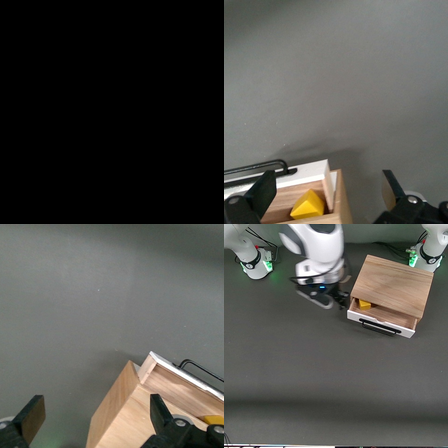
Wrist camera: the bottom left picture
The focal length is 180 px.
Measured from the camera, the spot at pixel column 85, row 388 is 63.4 cm away.
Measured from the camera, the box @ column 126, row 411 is 41.9 cm away.
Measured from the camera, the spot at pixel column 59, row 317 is 59.8 cm away.
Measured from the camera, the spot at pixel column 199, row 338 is 60.6 cm away.
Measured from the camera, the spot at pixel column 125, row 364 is 62.1 cm away.
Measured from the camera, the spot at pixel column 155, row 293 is 58.5 cm away.
